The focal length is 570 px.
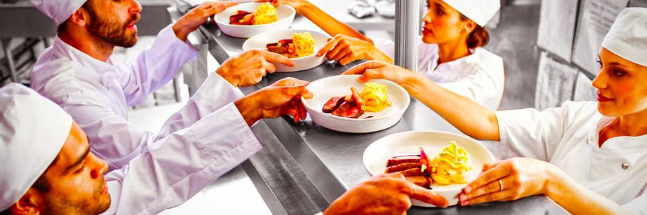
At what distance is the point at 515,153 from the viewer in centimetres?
218

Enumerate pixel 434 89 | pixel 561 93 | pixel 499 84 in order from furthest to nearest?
pixel 561 93 → pixel 499 84 → pixel 434 89

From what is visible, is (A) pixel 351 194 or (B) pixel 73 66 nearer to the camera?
(A) pixel 351 194

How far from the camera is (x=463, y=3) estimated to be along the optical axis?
100 inches

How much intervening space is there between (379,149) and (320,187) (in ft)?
0.65

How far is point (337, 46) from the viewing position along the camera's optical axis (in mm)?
1996

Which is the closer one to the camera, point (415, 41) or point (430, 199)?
point (430, 199)

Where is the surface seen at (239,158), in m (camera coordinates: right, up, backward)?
(-0.26, -0.16, -1.78)

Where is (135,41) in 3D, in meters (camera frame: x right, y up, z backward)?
(-0.83, 0.29, -2.53)

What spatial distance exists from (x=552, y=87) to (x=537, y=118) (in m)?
1.45

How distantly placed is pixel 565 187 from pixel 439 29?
133 centimetres

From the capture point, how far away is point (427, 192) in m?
1.18

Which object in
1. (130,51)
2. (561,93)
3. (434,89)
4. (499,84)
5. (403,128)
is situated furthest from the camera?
(130,51)

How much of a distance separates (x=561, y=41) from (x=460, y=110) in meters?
1.57

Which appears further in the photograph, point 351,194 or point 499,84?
point 499,84

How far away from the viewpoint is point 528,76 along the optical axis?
374cm

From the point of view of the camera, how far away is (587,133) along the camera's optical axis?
2000mm

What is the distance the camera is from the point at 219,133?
1740 millimetres

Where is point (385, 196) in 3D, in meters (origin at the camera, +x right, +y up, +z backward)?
(0.13, -0.18, -1.19)

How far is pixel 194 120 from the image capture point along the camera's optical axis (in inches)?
79.5

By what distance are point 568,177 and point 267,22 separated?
1.39 meters

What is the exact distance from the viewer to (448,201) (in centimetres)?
120

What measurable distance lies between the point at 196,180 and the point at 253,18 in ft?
2.87
